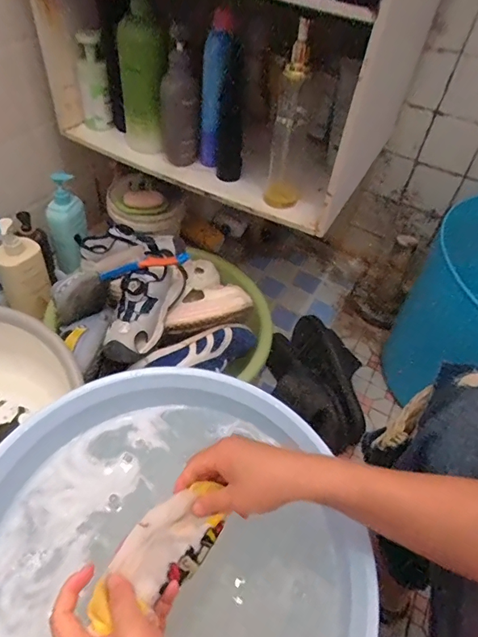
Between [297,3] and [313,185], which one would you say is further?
[313,185]

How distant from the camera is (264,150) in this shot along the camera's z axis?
706 millimetres

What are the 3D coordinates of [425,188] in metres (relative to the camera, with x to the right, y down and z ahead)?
(0.469, -0.328, 1.053)

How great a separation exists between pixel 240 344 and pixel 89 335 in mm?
266

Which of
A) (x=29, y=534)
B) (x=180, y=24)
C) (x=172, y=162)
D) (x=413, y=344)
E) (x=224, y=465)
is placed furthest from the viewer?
(x=413, y=344)

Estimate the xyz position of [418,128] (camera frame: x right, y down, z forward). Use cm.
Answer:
(39.3, -41.5, 91.6)

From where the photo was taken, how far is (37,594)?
386mm

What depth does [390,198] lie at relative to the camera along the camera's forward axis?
1.048 m

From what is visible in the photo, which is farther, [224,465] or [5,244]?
[5,244]

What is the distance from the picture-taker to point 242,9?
22.30 inches

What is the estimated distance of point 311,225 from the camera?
69.1 cm

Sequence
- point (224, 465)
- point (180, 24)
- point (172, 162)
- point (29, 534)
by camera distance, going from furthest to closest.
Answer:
point (172, 162), point (180, 24), point (29, 534), point (224, 465)

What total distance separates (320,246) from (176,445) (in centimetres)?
88.2

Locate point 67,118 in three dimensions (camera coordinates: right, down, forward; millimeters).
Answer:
(-341, -397, 834)

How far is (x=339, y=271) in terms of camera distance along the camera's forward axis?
3.797 ft

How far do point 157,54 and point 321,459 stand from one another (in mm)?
680

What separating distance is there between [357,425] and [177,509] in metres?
0.472

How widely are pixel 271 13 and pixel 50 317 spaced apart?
60.3 centimetres

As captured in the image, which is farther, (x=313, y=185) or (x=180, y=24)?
(x=313, y=185)

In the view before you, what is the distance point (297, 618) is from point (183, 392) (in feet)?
0.847

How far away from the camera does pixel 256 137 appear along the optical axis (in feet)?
2.301

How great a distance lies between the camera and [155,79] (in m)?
0.724

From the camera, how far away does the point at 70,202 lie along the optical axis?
876 millimetres
